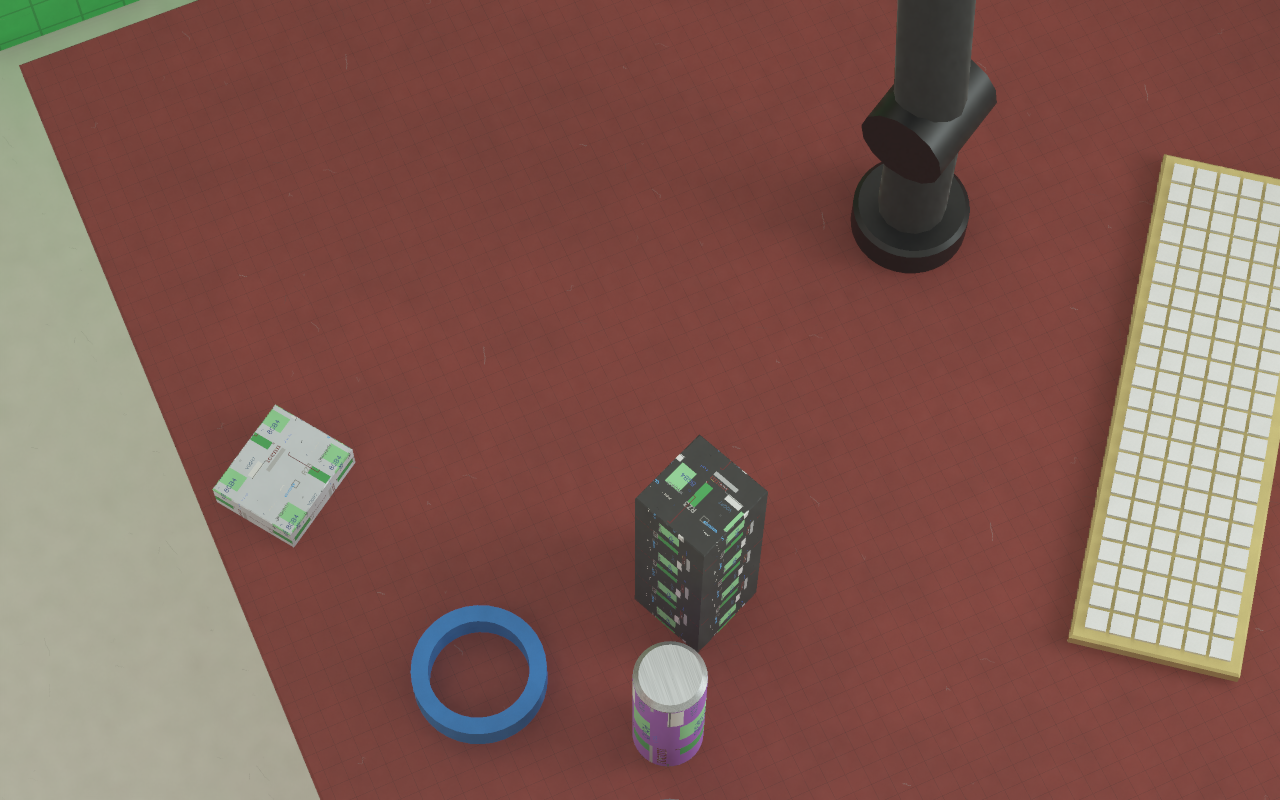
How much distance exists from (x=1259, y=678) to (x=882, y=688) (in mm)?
285

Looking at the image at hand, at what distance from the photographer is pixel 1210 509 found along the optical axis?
82.23 inches

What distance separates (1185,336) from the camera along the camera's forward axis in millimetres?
2151

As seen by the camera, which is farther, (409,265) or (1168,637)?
(409,265)

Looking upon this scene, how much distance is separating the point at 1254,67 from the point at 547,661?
788 mm

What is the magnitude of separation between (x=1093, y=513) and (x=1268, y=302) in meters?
0.237

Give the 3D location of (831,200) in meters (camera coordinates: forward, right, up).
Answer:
(2.222, 0.157, 0.163)

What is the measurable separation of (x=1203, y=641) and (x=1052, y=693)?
0.395ft

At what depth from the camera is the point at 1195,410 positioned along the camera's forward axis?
2.124m

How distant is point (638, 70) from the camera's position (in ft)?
7.460

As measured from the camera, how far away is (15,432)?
2989mm

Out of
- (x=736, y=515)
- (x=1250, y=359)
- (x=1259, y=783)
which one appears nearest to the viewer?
(x=736, y=515)

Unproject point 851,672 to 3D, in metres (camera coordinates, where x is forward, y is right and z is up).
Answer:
(2.050, 0.160, -0.206)

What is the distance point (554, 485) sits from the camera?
2.114 meters

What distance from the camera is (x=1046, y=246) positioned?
220.4cm

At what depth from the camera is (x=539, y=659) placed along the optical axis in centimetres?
202.8

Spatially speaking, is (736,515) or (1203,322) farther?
(1203,322)
